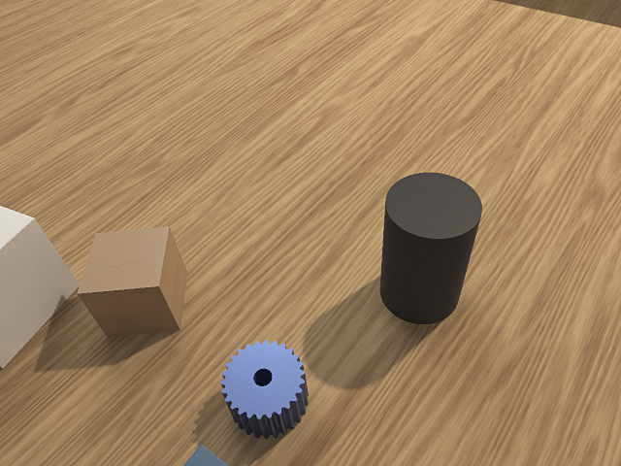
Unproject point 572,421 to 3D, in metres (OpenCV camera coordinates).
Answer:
(0.104, 0.075, 0.199)

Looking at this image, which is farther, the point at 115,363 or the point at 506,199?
the point at 506,199

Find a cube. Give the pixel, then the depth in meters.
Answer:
[135, 282], 0.216 meters

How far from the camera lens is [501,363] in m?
0.22

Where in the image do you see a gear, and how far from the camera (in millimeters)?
[270,400], 191 millimeters

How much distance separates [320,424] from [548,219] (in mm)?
165

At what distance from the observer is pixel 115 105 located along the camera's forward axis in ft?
1.23

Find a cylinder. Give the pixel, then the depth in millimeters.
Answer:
(427,245), 192 millimeters

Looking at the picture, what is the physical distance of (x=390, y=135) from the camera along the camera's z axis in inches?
13.00

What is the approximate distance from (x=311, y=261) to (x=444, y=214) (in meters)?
0.09

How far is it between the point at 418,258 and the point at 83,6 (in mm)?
470

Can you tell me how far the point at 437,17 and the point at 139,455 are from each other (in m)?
0.41

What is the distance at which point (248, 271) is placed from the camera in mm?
261

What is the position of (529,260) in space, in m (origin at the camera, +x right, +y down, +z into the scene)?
(0.110, 0.014, 0.254)

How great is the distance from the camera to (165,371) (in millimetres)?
225

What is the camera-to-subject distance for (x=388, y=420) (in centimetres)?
20.4

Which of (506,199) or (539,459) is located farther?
(506,199)

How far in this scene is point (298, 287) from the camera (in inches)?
9.91

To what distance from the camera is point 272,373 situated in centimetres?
19.9

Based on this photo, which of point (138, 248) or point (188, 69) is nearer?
point (138, 248)
